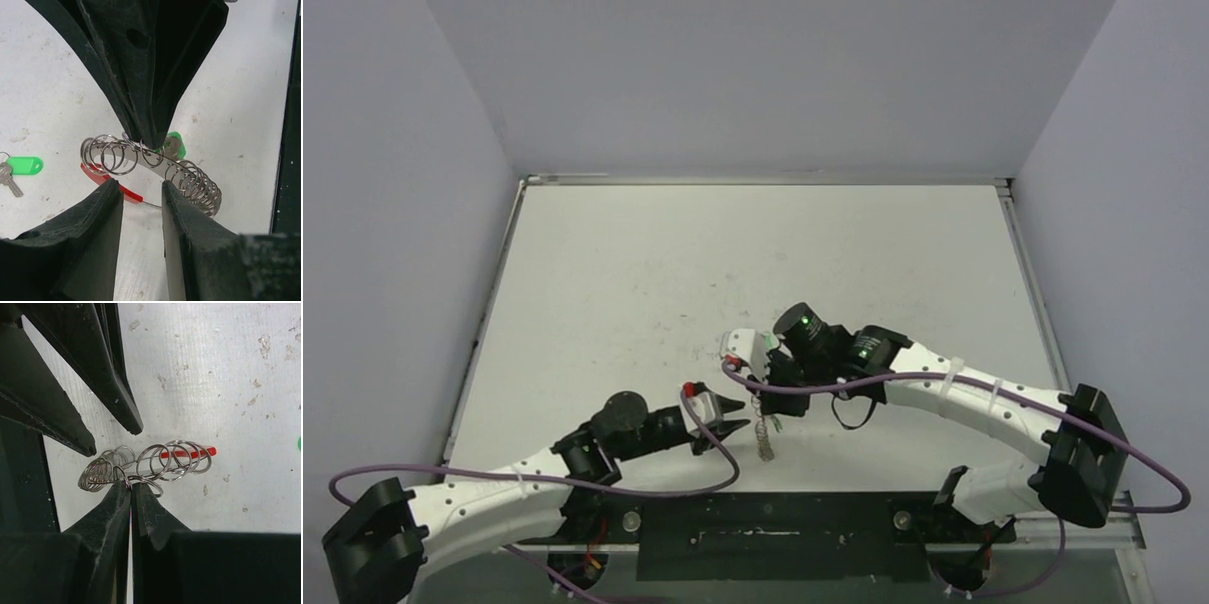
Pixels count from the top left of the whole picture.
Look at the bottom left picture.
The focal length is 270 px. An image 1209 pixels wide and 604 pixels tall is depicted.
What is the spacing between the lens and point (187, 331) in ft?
0.838

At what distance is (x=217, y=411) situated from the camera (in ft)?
0.871

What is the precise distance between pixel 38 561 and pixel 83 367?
81 mm

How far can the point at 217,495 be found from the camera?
278 mm

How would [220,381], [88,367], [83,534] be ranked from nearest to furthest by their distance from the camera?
[83,534] < [88,367] < [220,381]

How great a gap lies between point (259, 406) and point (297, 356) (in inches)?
2.20

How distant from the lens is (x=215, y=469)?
274 millimetres

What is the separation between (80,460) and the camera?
10.83 inches

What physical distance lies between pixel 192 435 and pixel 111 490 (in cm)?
16.2

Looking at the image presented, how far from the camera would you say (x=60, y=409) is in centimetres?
12.7

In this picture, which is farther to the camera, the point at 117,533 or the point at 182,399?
the point at 182,399

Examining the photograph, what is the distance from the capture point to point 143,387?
26.3 cm

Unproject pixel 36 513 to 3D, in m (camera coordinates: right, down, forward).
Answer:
(-0.122, 0.065, 0.284)

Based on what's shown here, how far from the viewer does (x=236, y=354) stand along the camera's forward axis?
0.845ft

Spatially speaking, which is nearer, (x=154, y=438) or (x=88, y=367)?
(x=88, y=367)

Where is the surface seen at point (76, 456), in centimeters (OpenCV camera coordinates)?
(-7.6, 0.3, 27.5)

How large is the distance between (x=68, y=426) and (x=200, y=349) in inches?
7.00
